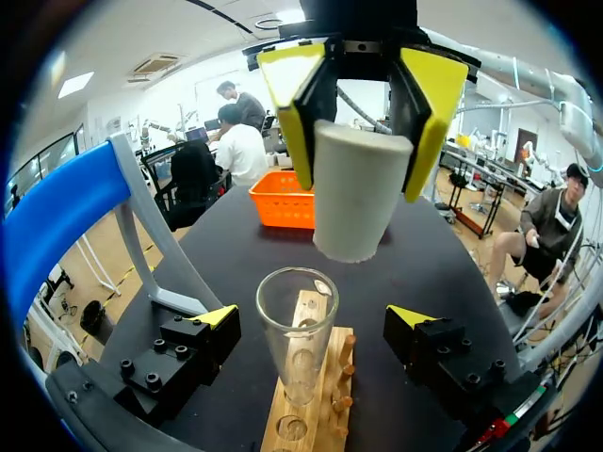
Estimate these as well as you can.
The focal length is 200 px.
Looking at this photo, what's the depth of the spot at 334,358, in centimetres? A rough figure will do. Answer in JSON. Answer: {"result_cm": 20}
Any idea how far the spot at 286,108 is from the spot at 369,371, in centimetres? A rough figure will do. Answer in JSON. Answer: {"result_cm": 26}
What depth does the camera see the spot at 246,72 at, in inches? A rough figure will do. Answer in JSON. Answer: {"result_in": 147}
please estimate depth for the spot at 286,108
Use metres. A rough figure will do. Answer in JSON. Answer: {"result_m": 0.07}
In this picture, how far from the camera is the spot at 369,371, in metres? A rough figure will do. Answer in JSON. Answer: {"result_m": 0.19}
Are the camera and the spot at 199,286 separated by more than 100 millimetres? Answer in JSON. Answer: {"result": true}
